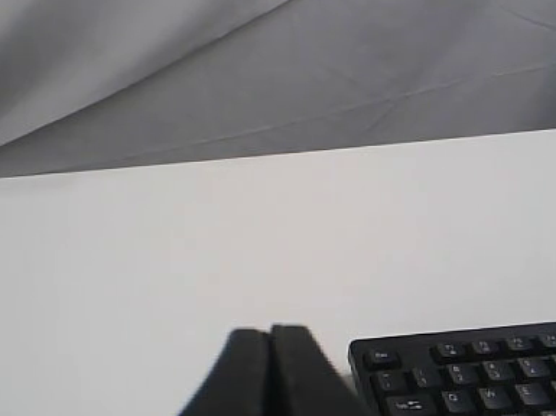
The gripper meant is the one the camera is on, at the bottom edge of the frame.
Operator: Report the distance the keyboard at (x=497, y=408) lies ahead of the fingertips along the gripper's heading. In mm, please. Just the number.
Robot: 191
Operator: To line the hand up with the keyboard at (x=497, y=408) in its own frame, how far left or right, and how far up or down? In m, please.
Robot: 0.112 right, 0.136 down
